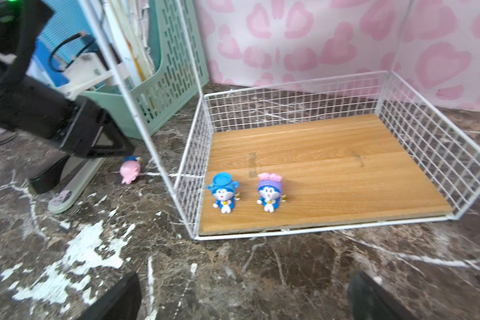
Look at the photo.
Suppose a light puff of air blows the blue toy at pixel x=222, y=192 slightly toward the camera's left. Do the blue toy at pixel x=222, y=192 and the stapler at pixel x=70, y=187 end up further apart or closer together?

closer together

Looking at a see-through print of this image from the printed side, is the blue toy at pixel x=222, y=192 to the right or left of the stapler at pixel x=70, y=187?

right

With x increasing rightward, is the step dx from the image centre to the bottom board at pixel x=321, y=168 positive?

yes

